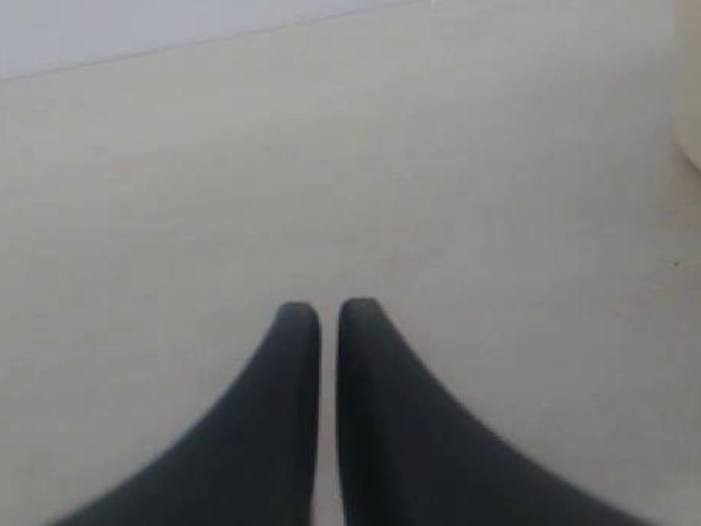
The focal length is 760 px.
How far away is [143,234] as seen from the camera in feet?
1.264

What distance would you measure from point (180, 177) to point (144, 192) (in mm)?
21

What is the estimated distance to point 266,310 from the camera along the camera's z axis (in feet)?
1.084

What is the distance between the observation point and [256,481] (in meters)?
0.069

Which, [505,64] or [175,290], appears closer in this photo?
[175,290]

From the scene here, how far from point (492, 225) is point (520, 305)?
0.051m

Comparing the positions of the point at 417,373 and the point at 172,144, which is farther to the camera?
the point at 172,144

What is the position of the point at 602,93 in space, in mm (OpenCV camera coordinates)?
(136, -91, 409)

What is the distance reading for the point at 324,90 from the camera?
46.6cm

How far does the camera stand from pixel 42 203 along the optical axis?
1.388 ft

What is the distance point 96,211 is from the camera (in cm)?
40.9

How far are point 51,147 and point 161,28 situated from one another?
12.0cm

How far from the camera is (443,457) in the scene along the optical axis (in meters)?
0.075

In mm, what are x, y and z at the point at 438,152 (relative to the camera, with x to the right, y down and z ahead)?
(46, -58, 395)

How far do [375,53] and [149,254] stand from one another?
8.35 inches

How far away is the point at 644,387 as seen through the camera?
0.898ft

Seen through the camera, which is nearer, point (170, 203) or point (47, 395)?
point (47, 395)

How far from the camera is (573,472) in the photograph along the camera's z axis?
0.841 feet

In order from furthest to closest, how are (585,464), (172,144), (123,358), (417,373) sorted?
1. (172,144)
2. (123,358)
3. (585,464)
4. (417,373)

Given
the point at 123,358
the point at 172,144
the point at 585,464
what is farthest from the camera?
the point at 172,144

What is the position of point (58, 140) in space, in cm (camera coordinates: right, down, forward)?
(-18.6, -7.8, 47.5)

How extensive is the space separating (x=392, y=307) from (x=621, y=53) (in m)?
0.229

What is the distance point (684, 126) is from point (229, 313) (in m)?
0.219
